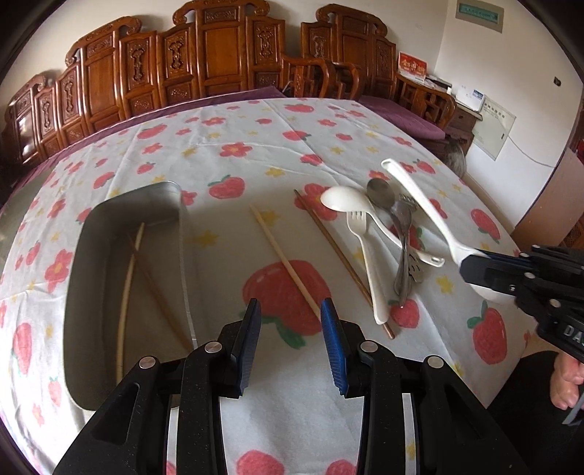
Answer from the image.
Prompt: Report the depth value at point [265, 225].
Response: From the lens, point [265, 225] is about 245 mm away.

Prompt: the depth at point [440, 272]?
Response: The camera is separated from point [440, 272] by 223 mm.

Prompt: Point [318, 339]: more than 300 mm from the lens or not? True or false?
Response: False.

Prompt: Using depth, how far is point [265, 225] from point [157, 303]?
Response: In the real scene, point [265, 225] and point [157, 303] are separated by 140 mm, point to point.

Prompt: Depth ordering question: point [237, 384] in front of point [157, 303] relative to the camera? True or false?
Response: True.

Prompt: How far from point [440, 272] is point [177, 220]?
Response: The real-world distance between point [177, 220] and point [440, 272] is approximately 315 mm.

